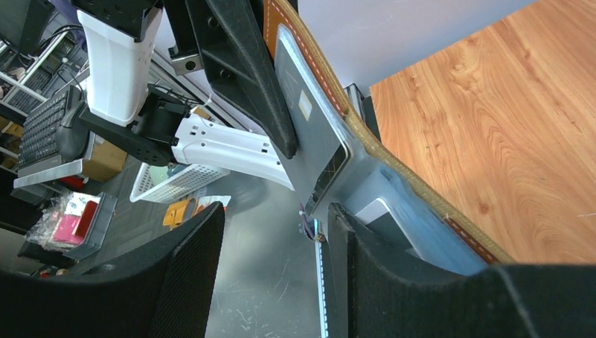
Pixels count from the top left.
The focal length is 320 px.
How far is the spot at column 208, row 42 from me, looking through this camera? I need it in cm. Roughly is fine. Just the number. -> 17
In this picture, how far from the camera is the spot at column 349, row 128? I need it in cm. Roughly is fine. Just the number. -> 10
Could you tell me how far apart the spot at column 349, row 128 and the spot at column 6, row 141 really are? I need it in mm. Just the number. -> 4972
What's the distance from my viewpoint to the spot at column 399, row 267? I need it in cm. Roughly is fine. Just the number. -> 8
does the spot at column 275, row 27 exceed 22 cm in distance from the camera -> no
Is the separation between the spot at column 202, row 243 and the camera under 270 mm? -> yes
